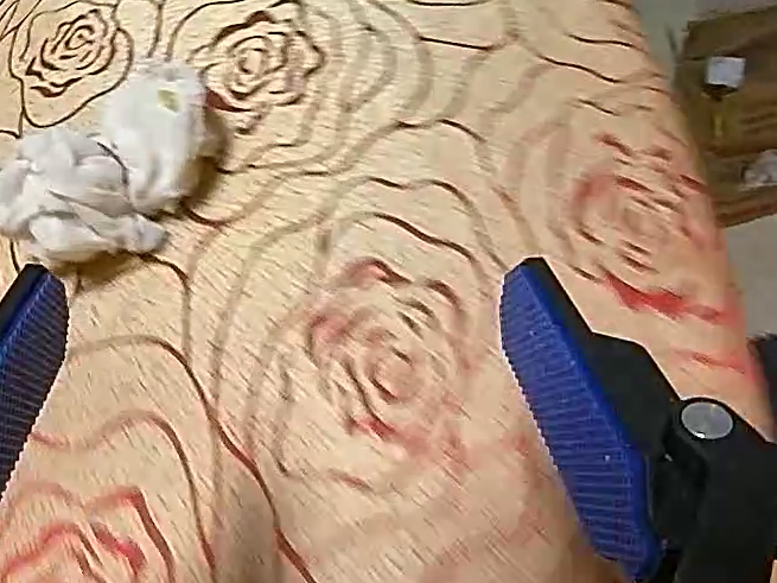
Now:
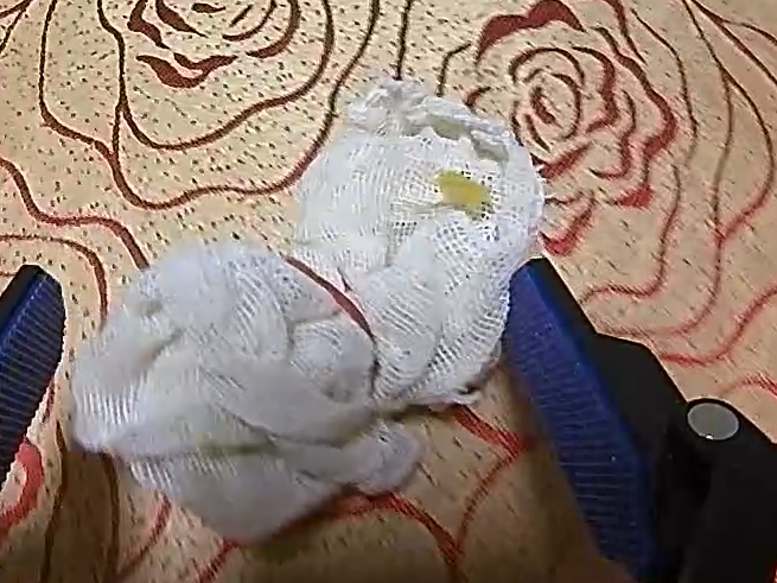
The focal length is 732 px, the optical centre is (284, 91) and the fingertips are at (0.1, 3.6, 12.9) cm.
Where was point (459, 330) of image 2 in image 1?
[166, 161]
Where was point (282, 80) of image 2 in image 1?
[105, 82]
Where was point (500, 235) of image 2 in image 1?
[186, 115]
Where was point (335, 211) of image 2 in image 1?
[111, 118]
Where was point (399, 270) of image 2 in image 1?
[139, 140]
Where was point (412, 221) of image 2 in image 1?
[145, 117]
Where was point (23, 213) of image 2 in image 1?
out of view
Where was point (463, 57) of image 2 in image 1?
[202, 51]
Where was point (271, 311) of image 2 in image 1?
[67, 150]
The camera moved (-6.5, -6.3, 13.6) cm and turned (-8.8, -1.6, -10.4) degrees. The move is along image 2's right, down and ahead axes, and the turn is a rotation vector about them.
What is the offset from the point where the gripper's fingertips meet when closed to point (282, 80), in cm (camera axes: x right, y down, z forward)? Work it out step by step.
Same point in image 1: (105, 82)
Lens distortion: small
With the camera's turn undone = (105, 82) rotated by (8.8, 1.6, 10.4) degrees = (138, -61)
Shift in x = 138 - 282 = -144 px
Pixels from centre = 138 - 284 = -146 px
Depth = (focal length * move right - pixels from centre * move ahead) / shift = (732 * (-6.5) - (-146) * 13.6) / (-144) = (-4758 - (-1985.6)) / (-144) = -2772.4 / (-144) = 19.3 cm
Right of the camera = (x - centre x) * depth / focal length = (282 - 284) * 19.3 / 732 = -0.1 cm
Down from the camera = (y - centre y) * depth / focal length = (80 - 91) * 19.3 / 732 = -0.3 cm
Offset = (right, down, depth) - fingertips = (-0.1, -0.3, 19.3) - (0.1, 3.6, 12.9) = (-0.2, -3.9, 6.4) cm
Would closing now pinch that exact spot? no
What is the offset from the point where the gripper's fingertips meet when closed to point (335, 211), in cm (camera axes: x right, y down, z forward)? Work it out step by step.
Same point in image 1: (111, 118)
Lens distortion: small
With the camera's turn undone = (111, 118) rotated by (8.8, 1.6, 10.4) degrees = (139, -24)
Shift in y = -24 - 211 = -235 px
Pixels from centre = -24 - 91 = -115 px
Depth = (focal length * move down - pixels from centre * move ahead) / shift = (732 * (-6.3) - (-115) * 13.6) / (-235) = (-4611.6 - (-1564)) / (-235) = -3047.6 / (-235) = 13.0 cm
Right of the camera = (x - centre x) * depth / focal length = (335 - 284) * 13.0 / 732 = 0.9 cm
Down from the camera = (y - centre y) * depth / focal length = (211 - 91) * 13.0 / 732 = 2.1 cm
Offset = (right, down, depth) - fingertips = (0.9, 2.1, 13.0) - (0.1, 3.6, 12.9) = (0.8, -1.5, 0.1) cm
Would closing now pinch that exact spot? maybe
